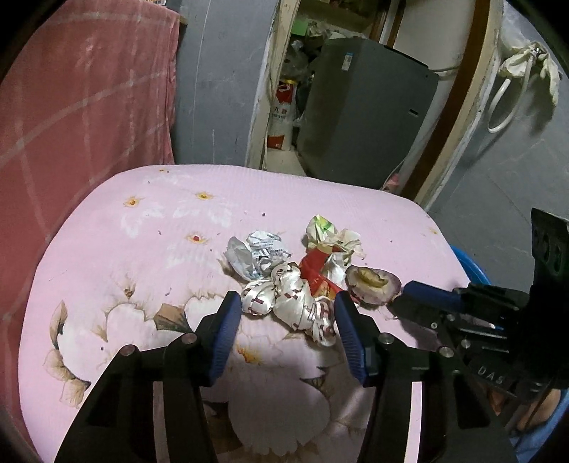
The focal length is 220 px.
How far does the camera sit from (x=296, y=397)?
0.296 feet

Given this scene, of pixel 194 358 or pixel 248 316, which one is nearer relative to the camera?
pixel 194 358

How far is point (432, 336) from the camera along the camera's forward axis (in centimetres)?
13.4

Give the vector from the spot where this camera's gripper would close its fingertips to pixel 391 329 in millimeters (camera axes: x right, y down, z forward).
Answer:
(78, 31, 6)

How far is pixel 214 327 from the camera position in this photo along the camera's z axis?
3.36 inches

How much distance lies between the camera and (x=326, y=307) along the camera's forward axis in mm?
115

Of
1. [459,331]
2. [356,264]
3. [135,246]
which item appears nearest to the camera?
[459,331]

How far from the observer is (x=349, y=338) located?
8.4cm

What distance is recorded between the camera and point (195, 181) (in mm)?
197

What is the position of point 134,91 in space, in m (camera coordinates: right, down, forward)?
(-0.226, -0.221, 0.208)

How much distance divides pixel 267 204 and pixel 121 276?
0.467 feet

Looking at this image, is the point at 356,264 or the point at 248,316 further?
the point at 356,264

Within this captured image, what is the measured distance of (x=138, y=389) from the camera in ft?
0.153

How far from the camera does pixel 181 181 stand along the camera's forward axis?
19.1 cm

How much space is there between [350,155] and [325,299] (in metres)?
1.038

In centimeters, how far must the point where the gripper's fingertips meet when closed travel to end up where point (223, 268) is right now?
4.9

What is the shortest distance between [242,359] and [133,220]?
13.7 cm

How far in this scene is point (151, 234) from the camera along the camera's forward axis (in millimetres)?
145

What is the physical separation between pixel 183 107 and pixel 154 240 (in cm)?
47.8

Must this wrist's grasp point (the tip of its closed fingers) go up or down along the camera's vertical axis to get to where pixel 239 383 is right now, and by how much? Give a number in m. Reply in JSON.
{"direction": "down", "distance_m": 0.039}

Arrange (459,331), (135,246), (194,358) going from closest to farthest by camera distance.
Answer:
(194,358) < (459,331) < (135,246)

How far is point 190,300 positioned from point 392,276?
0.147 m

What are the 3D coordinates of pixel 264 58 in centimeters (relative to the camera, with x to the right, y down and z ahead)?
(-5.0, -43.1, 38.6)

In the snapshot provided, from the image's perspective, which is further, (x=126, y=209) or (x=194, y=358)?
(x=126, y=209)

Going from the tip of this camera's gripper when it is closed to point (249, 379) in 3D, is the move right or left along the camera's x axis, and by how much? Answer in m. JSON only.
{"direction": "left", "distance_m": 0.019}

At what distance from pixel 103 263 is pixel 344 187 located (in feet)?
0.888

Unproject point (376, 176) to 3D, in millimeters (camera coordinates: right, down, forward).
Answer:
(504, -352, 1107)
